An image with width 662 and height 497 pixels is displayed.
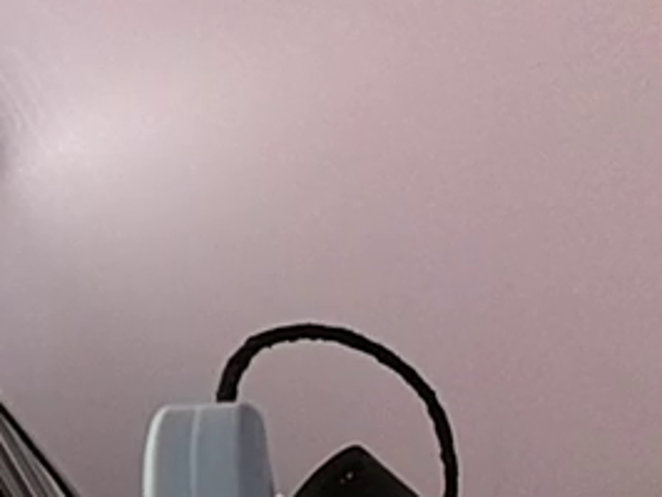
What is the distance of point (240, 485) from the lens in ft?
0.262

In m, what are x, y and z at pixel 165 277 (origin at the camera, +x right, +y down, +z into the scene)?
(-0.134, 0.023, 0.680)

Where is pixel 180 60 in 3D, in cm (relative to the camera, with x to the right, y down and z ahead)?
(-12.0, -15.5, 67.5)

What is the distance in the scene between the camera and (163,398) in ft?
2.229

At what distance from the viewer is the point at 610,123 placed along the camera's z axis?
60.9 cm

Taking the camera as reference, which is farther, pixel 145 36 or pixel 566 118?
pixel 145 36

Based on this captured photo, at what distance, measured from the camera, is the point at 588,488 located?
2.006 ft

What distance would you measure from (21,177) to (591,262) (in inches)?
18.75

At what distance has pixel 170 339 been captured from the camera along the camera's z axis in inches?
26.70

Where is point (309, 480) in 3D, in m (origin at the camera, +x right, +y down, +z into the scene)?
(-0.008, 0.095, 0.338)

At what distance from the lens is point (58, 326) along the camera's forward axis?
2.294 ft

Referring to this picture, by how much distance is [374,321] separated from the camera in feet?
2.116

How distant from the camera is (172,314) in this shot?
0.677 m

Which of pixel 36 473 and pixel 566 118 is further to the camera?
pixel 36 473

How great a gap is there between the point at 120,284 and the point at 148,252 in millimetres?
37

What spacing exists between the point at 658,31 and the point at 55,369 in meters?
0.564

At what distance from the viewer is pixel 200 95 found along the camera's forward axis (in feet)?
2.203

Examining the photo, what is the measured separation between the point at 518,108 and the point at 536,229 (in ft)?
0.299

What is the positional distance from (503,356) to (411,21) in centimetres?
26.2

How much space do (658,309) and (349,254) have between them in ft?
0.781

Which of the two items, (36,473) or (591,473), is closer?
(591,473)
